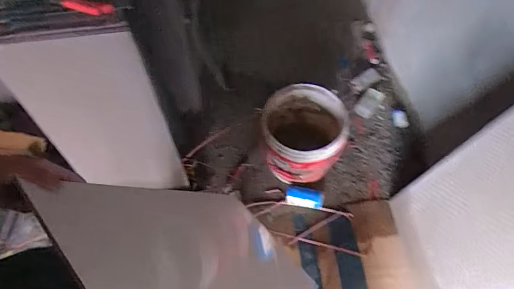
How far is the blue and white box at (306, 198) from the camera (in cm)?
158.0
